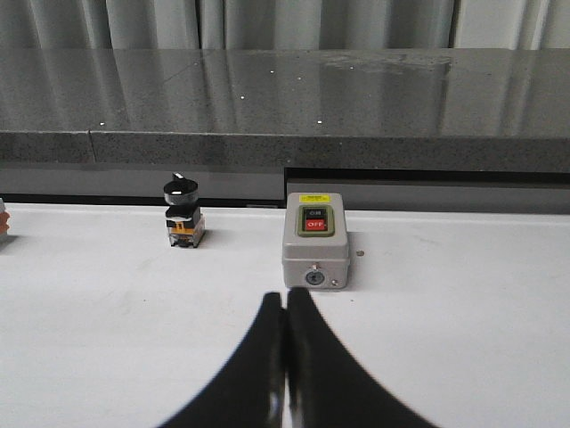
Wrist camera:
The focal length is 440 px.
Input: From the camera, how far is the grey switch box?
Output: 0.383 meters
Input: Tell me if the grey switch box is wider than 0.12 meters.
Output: No
